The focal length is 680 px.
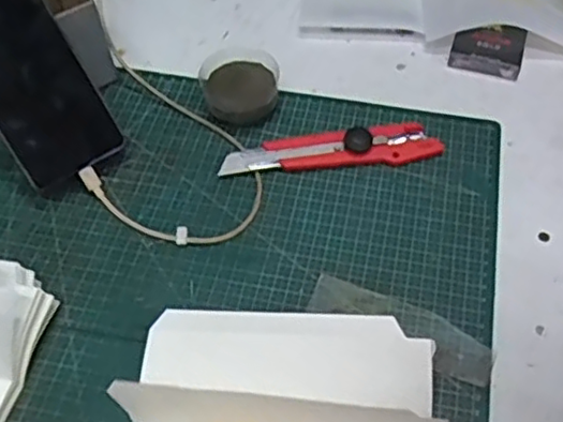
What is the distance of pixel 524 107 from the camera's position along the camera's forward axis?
1.850 ft

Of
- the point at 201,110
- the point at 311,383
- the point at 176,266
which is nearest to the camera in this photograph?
the point at 311,383

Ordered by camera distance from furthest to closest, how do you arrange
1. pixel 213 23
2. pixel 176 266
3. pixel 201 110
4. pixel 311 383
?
pixel 213 23
pixel 201 110
pixel 176 266
pixel 311 383

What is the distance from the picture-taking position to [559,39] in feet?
2.009

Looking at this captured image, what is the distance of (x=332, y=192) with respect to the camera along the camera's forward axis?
1.683ft

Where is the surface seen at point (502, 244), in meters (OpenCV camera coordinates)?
(0.159, 0.024, 0.481)

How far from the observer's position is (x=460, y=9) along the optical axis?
0.641 meters

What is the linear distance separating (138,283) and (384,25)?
0.331m

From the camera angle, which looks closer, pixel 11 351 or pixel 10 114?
pixel 11 351

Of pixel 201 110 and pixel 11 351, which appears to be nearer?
pixel 11 351

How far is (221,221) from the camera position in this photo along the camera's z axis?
50.0cm

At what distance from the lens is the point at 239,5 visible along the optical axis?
2.140 ft

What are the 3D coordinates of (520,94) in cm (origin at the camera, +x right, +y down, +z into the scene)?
(20.6, -10.0, 57.5)

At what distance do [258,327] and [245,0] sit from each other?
0.362 m

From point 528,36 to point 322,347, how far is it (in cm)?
35.3

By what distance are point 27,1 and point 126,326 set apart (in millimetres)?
249

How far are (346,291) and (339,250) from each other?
35 mm

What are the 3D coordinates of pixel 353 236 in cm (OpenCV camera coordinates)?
(5.2, 1.8, 48.8)

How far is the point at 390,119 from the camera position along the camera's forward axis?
556 millimetres

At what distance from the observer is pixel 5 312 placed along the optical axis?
0.422 meters

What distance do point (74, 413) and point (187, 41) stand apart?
1.168 feet

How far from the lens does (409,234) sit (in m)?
0.490

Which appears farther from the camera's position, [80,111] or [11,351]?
[80,111]
